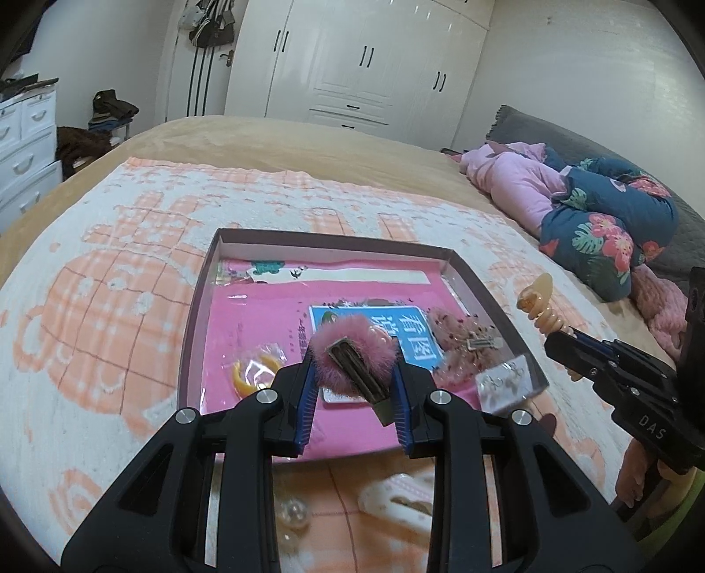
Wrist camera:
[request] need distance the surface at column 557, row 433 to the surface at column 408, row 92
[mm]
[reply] 2861
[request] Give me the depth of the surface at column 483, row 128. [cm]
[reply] 214.9
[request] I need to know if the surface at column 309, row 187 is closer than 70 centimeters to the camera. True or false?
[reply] True
